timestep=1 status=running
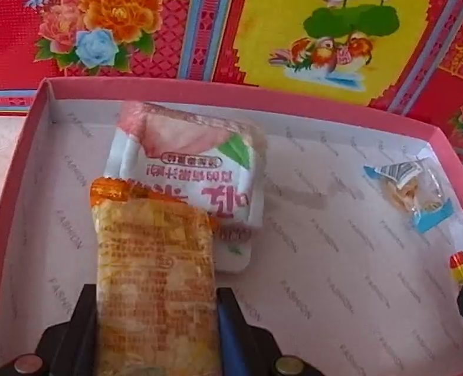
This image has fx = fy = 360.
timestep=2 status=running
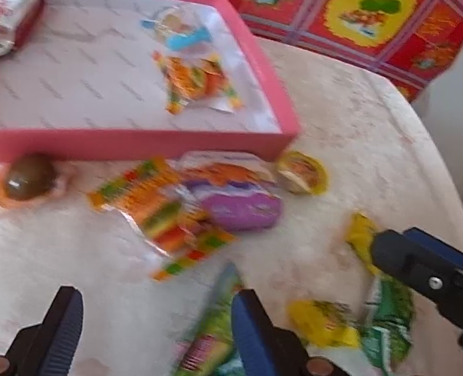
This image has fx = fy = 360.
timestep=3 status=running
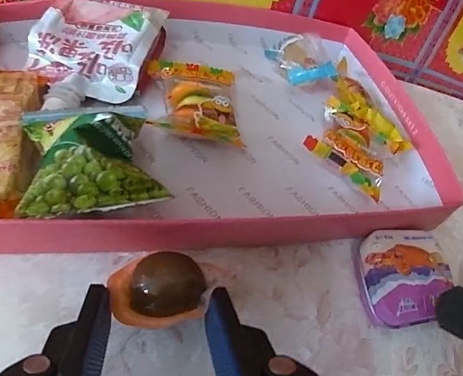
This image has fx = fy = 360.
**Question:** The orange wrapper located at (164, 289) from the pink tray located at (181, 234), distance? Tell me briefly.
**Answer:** That's roughly 2.5 cm.

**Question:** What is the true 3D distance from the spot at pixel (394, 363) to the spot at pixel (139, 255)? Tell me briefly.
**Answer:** My estimate is 12.7 cm.

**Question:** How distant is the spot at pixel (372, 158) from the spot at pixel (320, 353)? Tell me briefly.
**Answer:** approx 10.3 cm

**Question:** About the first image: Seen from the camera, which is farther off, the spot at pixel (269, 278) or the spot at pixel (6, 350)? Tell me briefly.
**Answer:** Looks like the spot at pixel (269, 278).

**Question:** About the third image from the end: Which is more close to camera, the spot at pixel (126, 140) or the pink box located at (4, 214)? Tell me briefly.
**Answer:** Going with the pink box located at (4, 214).

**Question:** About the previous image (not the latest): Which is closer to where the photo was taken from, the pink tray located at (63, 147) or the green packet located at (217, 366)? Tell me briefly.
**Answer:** the green packet

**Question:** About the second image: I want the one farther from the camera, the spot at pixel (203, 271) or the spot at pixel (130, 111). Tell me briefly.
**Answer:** It's the spot at pixel (130, 111).

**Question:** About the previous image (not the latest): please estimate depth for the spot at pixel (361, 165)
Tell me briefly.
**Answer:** The depth is 29.6 cm.

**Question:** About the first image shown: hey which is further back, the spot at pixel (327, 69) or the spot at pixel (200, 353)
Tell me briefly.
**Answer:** My answer is the spot at pixel (327, 69).

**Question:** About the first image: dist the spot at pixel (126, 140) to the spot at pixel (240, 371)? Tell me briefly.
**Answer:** It's about 10.4 cm.

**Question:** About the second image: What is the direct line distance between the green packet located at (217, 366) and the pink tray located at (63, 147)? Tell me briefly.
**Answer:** Close to 12.5 cm.

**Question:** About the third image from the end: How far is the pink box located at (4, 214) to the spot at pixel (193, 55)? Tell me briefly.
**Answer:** Looks like 12.6 cm.

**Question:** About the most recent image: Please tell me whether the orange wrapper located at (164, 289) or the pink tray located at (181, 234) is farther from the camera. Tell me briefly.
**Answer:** The pink tray is the farther one.

